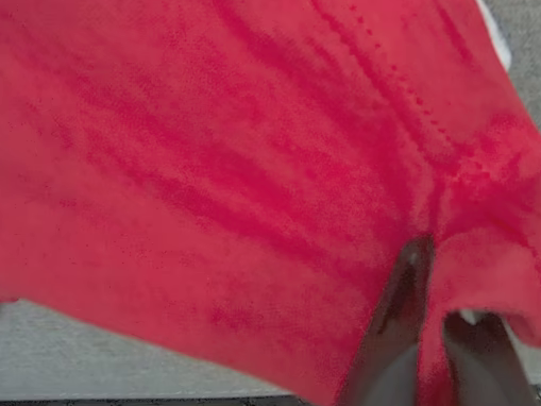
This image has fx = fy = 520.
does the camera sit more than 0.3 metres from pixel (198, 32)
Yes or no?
no
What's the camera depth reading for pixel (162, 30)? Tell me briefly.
Measured from the camera, pixel (162, 30) is 0.121 metres away.
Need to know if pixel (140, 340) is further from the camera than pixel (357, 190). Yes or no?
yes
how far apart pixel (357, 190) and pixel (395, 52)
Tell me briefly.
Going straight from pixel (357, 190) to pixel (395, 52) covers 0.030 metres.
